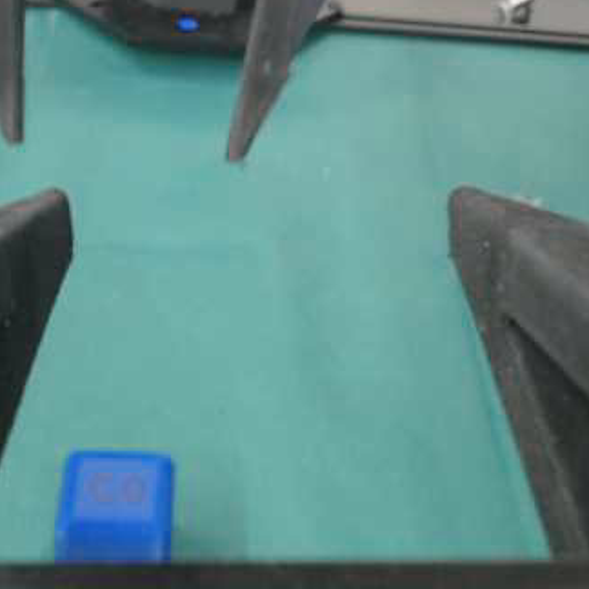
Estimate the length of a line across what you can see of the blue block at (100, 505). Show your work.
True size ≈ 3.9 cm
Opposite edges: (59, 505), (171, 505)
Apparent size = 171 - 59 = 112 px
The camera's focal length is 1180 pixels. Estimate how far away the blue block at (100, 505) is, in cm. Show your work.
Depth = focal length · true size / apparent size = 1180 · 3.9 / 112 = 41.1 cm
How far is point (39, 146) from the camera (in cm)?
64.0
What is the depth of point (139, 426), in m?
0.492
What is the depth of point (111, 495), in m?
0.404
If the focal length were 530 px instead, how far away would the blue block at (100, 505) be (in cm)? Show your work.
Depth = focal length · true size / apparent size = 530 · 3.9 / 112 = 18.5 cm
